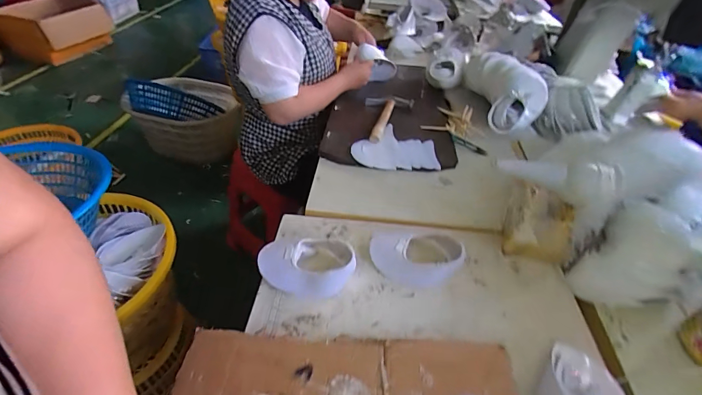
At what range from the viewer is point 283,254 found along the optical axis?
621mm

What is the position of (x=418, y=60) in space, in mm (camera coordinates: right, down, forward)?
(269, -549, 1437)

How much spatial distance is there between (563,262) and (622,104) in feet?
2.209

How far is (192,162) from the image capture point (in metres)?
1.931

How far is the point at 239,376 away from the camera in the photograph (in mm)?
472

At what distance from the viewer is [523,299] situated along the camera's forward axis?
0.618 metres

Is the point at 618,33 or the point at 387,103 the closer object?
the point at 387,103

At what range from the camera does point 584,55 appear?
1.194 meters

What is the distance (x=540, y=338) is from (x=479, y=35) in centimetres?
126.1

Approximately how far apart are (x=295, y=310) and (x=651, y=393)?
1.777ft

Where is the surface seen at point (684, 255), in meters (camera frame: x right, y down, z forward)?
(0.537, 0.093, 0.579)

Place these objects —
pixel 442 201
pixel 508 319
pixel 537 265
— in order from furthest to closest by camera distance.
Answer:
1. pixel 442 201
2. pixel 537 265
3. pixel 508 319

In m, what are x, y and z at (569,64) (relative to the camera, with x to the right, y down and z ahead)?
(0.745, -0.455, 1.227)

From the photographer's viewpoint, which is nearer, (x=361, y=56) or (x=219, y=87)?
(x=361, y=56)

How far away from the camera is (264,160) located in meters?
1.102

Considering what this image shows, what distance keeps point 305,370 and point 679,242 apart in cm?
62.5

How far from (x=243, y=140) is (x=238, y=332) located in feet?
2.340

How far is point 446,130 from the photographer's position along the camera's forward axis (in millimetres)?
951

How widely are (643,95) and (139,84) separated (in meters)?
1.966

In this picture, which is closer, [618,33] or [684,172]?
[684,172]

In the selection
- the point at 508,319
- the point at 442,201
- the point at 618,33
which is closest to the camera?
the point at 508,319

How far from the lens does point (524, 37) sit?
49.37 inches

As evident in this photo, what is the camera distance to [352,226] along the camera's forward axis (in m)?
0.726
